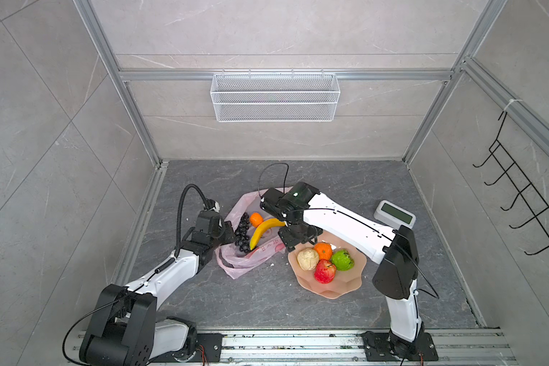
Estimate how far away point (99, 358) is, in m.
0.413
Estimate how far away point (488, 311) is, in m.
0.833
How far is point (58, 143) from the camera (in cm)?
69.5
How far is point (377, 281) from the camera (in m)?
0.525
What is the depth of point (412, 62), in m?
0.925
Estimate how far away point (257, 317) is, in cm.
80.6
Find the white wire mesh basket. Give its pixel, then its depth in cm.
(234, 100), 90.1 cm
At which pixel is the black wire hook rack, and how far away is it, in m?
(542, 210), 0.636 m
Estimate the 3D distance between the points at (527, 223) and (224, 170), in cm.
102.4
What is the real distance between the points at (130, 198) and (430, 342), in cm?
113.3
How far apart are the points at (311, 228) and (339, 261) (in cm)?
20.0
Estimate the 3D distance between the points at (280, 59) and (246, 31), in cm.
14.1
